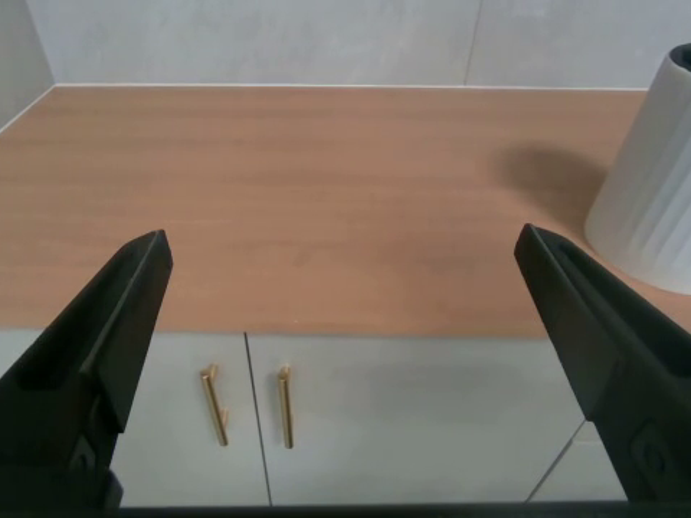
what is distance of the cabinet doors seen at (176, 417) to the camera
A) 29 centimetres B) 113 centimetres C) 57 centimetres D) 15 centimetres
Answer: C
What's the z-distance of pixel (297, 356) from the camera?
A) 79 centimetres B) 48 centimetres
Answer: B
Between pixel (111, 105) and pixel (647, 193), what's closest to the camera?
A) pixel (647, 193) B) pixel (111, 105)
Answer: A
